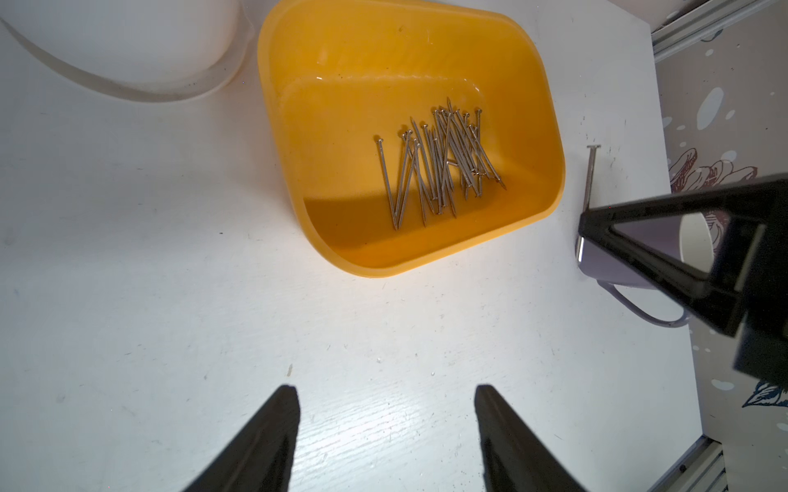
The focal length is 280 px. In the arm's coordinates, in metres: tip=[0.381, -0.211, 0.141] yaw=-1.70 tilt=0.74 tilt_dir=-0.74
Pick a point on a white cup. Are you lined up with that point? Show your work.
White cup: at (127, 38)
Spot straight below the gripper: (311, 331)
Gap right in the picture ≈ -0.095 m
Gap up in the picture ≈ 0.132 m
Picture right, in the arm's axes = (cos(yaw), sin(yaw)) = (cos(-1.70), sin(-1.70)) = (-0.129, -0.992)
Picture up, in the arm's axes = (-sin(yaw), cos(yaw)) = (0.992, -0.129)
Move = gap right × picture right + gap up × picture up = -0.095 × (-0.129, -0.992) + 0.132 × (0.992, -0.129) = (0.143, 0.077) m
New position = tip + move = (0.381, -0.211) + (0.143, 0.077) = (0.524, -0.134) m
Distance to move = √(0.143² + 0.077²) = 0.162 m
Lined up (within 0.02 m)? 0.162 ≥ 0.02, so no
